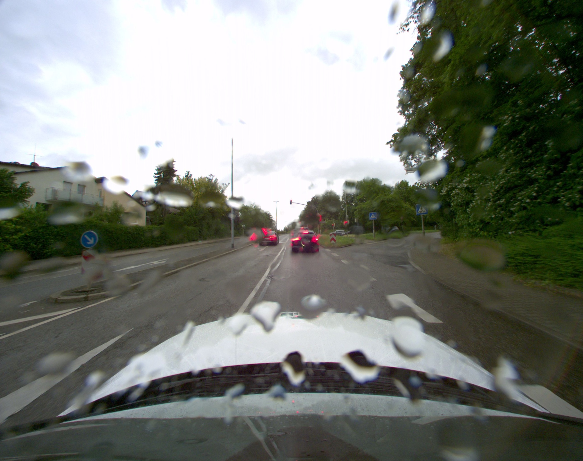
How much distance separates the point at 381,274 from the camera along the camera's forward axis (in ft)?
24.4

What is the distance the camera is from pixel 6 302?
4.66 meters

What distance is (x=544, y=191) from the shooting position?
18.8 ft

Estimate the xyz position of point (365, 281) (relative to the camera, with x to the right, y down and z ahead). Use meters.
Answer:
(2.05, 1.51, 6.44)

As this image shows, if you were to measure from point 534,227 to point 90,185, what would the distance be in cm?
3819

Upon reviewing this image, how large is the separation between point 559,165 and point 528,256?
2457mm

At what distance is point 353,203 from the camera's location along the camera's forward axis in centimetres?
6227

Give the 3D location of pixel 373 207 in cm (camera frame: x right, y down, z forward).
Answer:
(994, -277, 2786)

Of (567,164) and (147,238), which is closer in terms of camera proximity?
(567,164)

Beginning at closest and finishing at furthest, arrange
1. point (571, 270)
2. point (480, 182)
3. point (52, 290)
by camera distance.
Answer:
1. point (571, 270)
2. point (52, 290)
3. point (480, 182)

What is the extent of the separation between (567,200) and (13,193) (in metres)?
32.5

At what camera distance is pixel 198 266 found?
9661mm

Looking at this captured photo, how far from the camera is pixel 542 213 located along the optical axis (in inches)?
222

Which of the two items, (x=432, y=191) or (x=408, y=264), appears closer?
(x=408, y=264)

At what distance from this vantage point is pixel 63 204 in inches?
959

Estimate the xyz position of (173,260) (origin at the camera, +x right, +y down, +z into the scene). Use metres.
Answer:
(-7.02, 1.76, 12.56)

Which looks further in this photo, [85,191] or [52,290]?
[85,191]

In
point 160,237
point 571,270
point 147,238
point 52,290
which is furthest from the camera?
point 160,237

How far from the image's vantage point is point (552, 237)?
5060 millimetres

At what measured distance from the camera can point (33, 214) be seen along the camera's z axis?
12541 mm

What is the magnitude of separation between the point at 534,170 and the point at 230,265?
10617 millimetres

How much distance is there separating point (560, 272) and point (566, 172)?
2.43 meters

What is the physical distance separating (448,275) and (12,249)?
19605 mm
